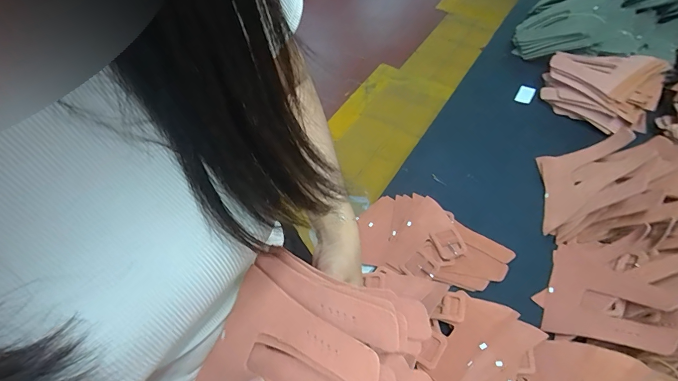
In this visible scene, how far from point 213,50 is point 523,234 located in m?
0.62

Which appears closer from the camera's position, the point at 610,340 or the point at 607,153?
the point at 610,340

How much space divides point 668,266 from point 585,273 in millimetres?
99

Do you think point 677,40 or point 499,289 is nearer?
point 499,289

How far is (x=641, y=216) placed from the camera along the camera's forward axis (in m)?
0.53

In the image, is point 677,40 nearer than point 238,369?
No

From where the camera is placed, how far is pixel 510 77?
0.88m

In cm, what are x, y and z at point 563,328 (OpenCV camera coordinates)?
(31.0, 18.9, 50.5)

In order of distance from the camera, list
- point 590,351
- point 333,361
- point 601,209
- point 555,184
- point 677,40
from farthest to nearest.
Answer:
point 677,40
point 555,184
point 601,209
point 590,351
point 333,361

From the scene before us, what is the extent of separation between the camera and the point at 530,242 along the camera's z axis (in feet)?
2.05

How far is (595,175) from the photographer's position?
0.59 meters

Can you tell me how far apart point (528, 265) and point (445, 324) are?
185mm

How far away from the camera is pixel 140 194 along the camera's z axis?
8.14 inches

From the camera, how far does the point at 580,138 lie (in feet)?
2.36

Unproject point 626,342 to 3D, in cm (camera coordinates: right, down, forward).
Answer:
(36.3, 19.1, 45.9)

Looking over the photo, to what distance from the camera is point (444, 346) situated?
0.51m

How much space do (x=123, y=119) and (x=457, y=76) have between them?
6.177ft

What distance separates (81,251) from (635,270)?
2.008 ft

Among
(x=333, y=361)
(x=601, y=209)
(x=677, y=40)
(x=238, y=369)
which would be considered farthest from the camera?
(x=677, y=40)

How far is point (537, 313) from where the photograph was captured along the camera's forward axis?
0.55 metres

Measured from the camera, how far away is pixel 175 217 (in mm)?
222

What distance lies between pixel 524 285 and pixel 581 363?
13.8cm

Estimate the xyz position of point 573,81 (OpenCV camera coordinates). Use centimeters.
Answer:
(47.7, -22.2, 73.1)
